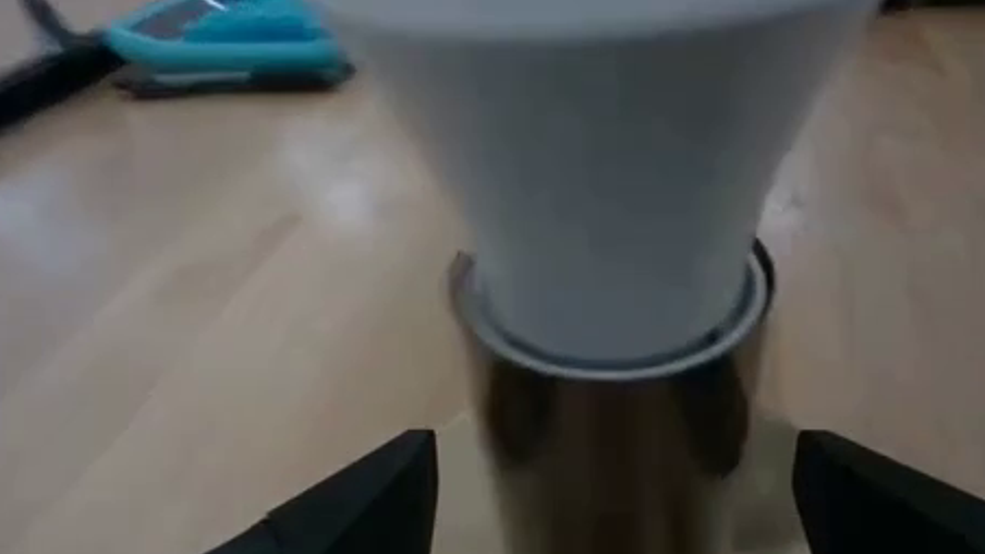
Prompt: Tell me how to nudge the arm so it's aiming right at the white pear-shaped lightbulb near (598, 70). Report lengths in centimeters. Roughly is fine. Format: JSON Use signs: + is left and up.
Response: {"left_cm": 1, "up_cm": 6}

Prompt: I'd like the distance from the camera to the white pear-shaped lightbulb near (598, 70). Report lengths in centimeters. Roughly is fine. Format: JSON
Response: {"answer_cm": 6}

